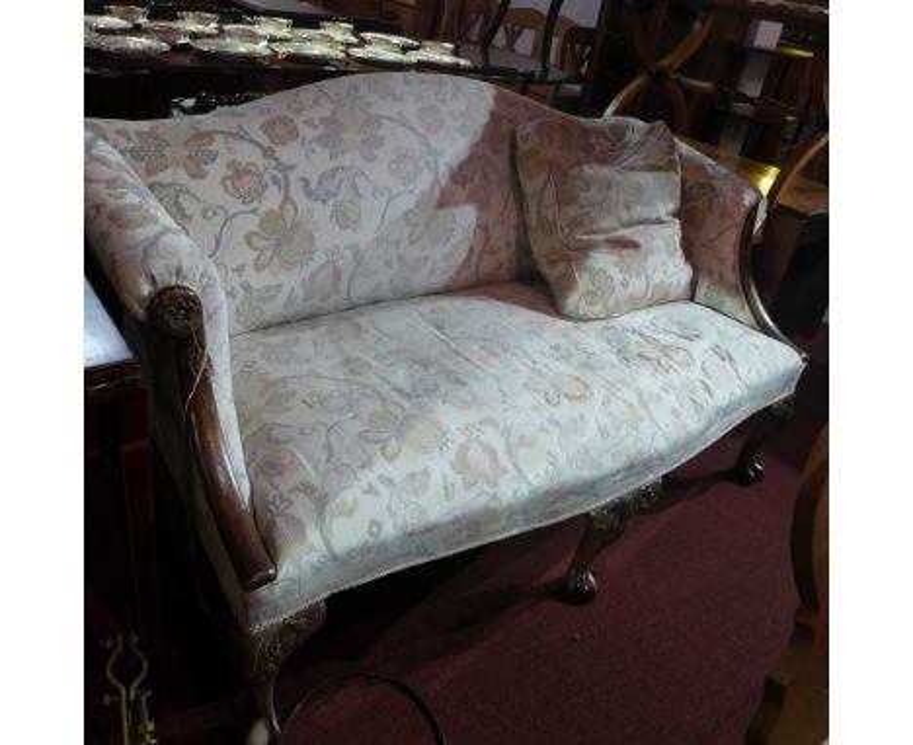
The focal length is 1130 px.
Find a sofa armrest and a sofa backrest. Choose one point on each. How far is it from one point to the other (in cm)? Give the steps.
Sofa armrest: at (194, 332), depth ≈ 179.0 cm
Sofa backrest: at (342, 190), depth ≈ 239.7 cm
Gap in the image plane ≈ 36.7 cm
Depth gap = 239.7 - 179.0 = 60.7 cm
Total distance = sqrt(gap in the image plane^2 + depth gap^2) = sqrt(36.7^2 + 60.7^2) = 70.9 cm
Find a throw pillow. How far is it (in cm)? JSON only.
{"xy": [603, 213], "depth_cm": 265.5}
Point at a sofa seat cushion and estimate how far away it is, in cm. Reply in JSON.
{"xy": [471, 424], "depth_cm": 217.5}
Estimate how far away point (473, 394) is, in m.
2.24
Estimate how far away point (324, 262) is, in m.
2.40
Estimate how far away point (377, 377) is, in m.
2.25
